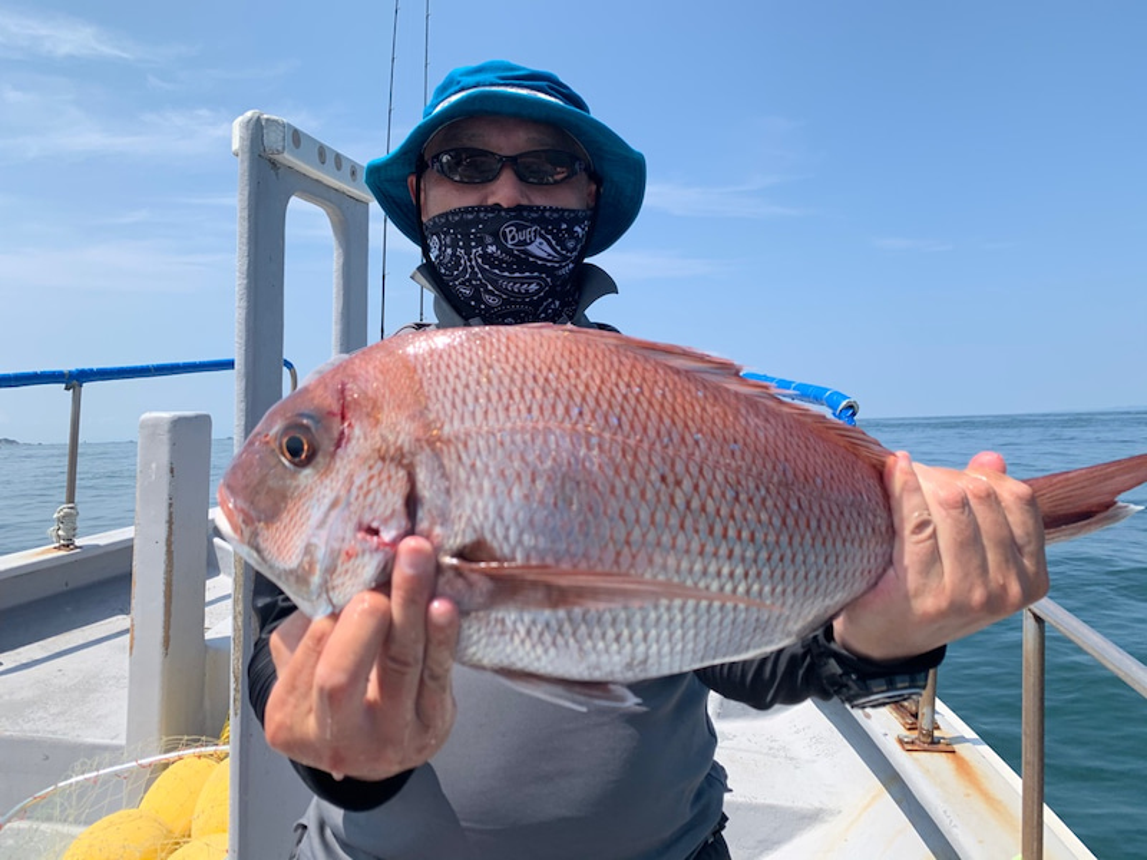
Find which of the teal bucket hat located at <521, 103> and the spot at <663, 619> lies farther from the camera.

The teal bucket hat located at <521, 103> is further away.

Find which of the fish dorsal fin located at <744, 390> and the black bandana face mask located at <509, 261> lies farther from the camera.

The black bandana face mask is further away.

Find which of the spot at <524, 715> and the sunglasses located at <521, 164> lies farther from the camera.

The sunglasses located at <521, 164> is further away.

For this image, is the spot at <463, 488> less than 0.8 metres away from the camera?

Yes

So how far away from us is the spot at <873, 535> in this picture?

Its depth is about 0.589 metres.

